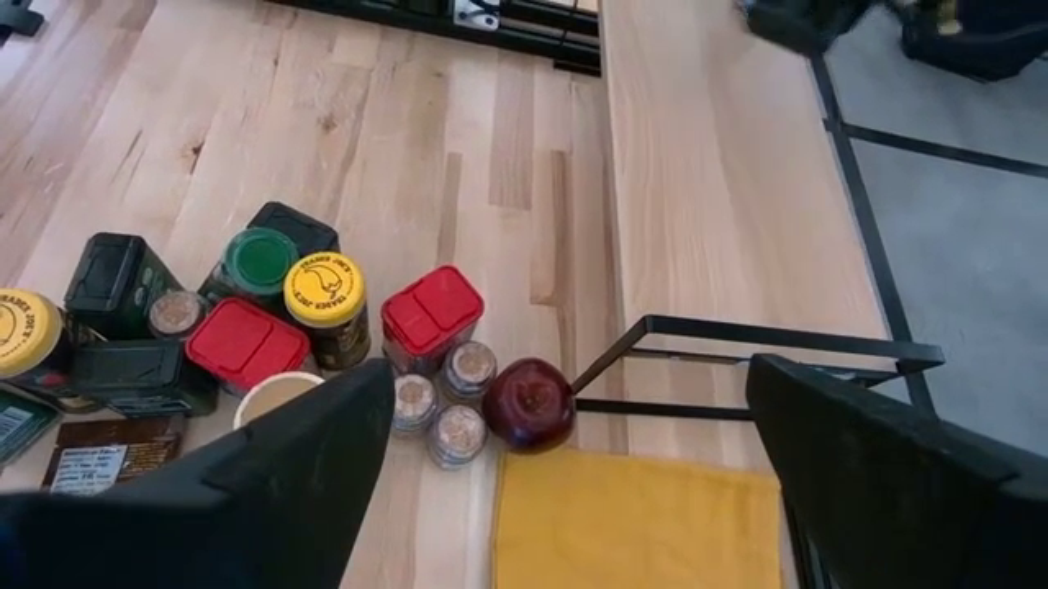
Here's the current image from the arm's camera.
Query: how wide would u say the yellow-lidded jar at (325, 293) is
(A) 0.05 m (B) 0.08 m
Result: A
